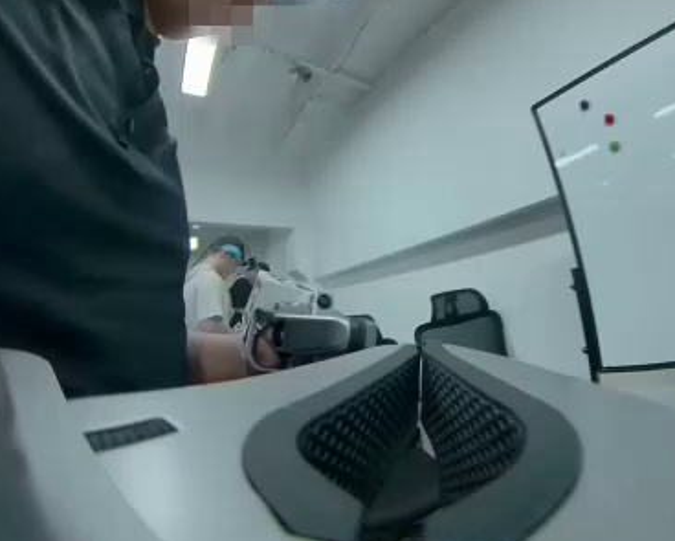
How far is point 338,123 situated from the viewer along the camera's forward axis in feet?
8.071

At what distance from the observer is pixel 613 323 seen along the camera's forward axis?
22.04 inches

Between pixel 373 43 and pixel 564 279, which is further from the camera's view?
pixel 373 43

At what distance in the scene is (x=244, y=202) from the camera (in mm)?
3069

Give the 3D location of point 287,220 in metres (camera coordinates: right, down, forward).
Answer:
(-0.595, -0.559, 3.302)

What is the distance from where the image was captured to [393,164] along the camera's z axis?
1.855m

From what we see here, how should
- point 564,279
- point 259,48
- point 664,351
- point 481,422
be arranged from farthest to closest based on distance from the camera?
point 259,48, point 564,279, point 664,351, point 481,422

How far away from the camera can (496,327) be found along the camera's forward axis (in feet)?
4.310

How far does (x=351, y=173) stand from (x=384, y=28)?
1.197m

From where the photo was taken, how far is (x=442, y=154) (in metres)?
1.462

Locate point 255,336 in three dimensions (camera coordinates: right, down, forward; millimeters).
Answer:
(-87, 70, 311)

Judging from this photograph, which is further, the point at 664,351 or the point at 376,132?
the point at 376,132

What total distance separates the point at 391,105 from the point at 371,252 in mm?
1147

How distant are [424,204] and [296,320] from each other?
1.562 metres

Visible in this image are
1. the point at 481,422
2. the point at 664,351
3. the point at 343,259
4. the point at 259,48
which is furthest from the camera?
the point at 343,259

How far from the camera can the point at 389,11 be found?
1.306 meters

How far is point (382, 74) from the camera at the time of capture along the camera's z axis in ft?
6.073

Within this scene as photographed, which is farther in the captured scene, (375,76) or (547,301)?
(375,76)

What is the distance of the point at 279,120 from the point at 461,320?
2326mm

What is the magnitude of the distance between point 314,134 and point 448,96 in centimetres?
166.0

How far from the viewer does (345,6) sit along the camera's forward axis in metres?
1.289

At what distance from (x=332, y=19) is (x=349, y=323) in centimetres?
200.3

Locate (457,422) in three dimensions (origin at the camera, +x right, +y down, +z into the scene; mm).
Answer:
(37, 54, 87)
